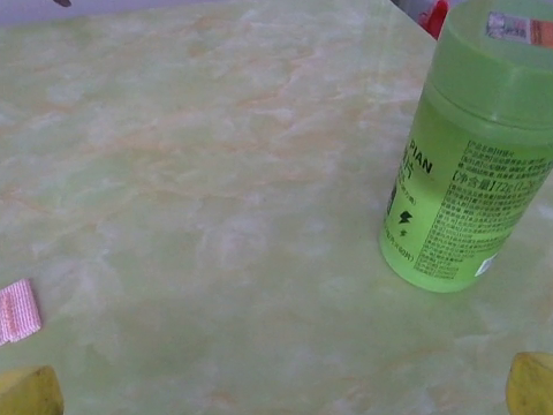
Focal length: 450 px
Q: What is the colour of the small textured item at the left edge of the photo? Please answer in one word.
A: Pink
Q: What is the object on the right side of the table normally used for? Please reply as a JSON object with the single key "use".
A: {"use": "holding and storing a packaged product"}
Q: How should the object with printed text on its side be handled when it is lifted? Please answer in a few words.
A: Grip its body firmly, keeping it upright.
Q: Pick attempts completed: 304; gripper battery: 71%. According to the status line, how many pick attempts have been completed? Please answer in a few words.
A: 304 pick attempts
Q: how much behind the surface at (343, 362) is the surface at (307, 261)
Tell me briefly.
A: About 33 mm.
